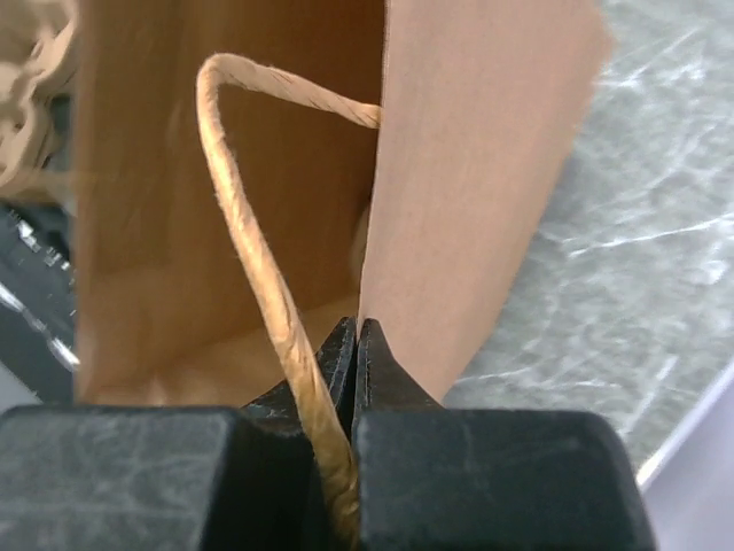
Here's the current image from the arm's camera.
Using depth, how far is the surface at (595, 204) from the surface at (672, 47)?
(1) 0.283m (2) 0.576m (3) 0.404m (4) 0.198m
4

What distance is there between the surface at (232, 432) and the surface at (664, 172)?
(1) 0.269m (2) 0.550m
2

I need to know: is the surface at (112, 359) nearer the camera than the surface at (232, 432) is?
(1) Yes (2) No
2

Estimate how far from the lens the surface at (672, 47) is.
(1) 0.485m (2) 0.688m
1

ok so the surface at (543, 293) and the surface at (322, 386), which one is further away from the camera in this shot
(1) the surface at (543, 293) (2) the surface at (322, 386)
1

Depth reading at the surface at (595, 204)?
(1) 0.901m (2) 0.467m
2

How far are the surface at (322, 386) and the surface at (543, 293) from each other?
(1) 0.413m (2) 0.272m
1

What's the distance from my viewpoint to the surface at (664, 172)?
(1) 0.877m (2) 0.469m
2

